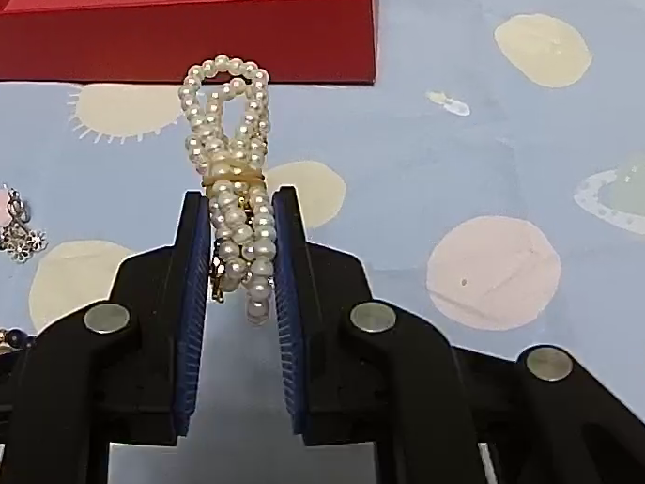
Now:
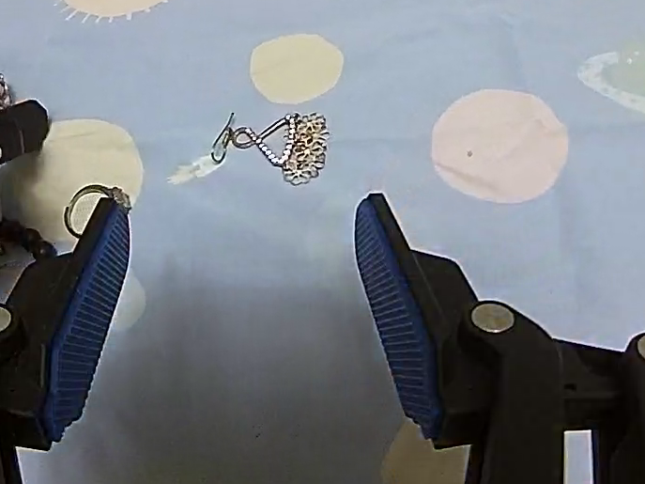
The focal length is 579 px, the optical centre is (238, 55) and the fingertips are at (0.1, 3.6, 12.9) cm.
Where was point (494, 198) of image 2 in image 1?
[486, 326]
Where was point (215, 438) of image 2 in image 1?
out of view
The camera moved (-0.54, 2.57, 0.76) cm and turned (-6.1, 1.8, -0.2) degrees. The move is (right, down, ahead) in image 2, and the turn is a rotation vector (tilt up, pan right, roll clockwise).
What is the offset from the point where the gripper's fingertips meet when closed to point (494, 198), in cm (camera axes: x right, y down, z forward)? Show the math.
Same point in image 1: (486, 326)
Lens distortion: too large to triangulate
Estimated depth: about 16.5 cm
Right of the camera: about 8.0 cm
Down from the camera: about 4.5 cm
Offset = (right, down, depth) - fingertips = (8.0, 4.5, 16.5) - (0.1, 3.6, 12.9) = (7.9, 0.9, 3.6) cm
If I closed now, would that point be between the fingertips? no
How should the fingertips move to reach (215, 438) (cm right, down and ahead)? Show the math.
Same point in image 1: out of view, so can't triangulate
Estimated depth: about 13.5 cm
Right of the camera: about -0.6 cm
Down from the camera: about 10.6 cm
Offset = (right, down, depth) - fingertips = (-0.6, 10.6, 13.5) - (0.1, 3.6, 12.9) = (-0.7, 7.0, 0.6) cm
If I closed now, would that point be between the fingertips? no
